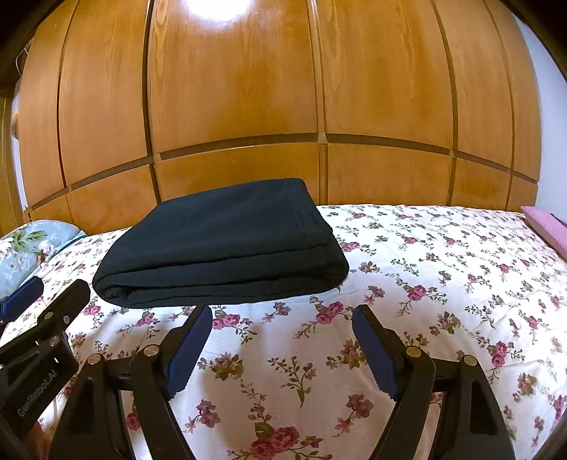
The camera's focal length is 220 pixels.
How far is the surface at (x=160, y=150) from where the picture was taken?
Options: 40.1 centimetres | 24.7 centimetres
Answer:
40.1 centimetres
Camera distance of the surface at (x=418, y=257)?
Options: 24.7 centimetres | 11.4 centimetres | 36.4 centimetres | 16.8 centimetres
Answer:
24.7 centimetres
Let me know whether the surface at (x=368, y=335) is farther from the camera than 4.7 centimetres.
Options: No | Yes
Answer:
Yes
